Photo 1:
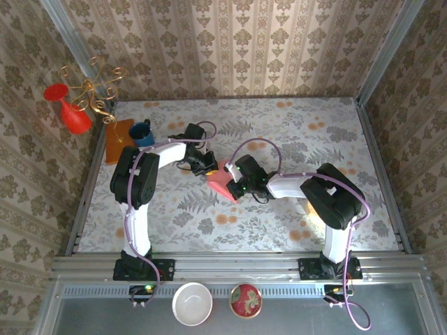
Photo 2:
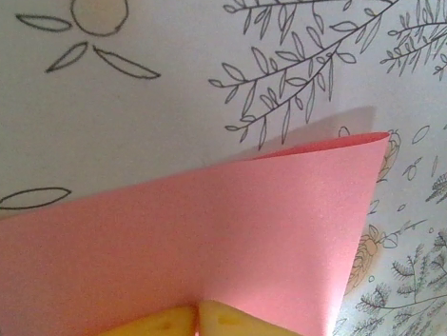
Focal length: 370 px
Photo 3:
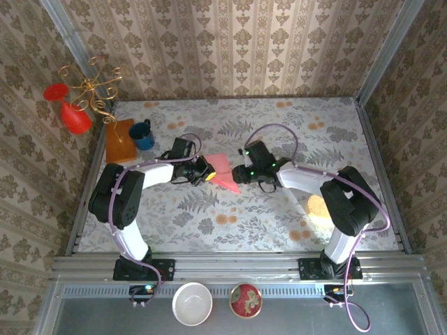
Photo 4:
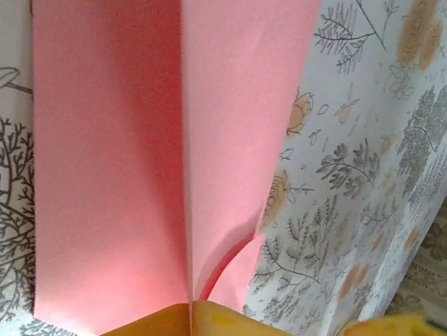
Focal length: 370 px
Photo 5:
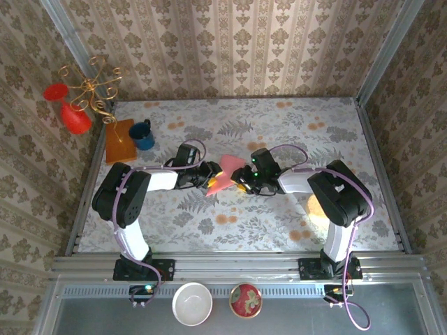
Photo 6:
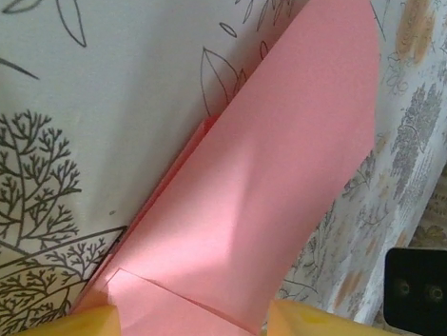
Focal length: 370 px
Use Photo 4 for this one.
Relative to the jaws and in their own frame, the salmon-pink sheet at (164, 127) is 0.8 cm to the left, 4.2 cm up and 2.9 cm forward.
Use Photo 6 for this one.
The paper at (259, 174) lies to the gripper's right.
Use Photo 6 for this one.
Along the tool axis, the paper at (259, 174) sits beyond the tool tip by 3.7 cm.
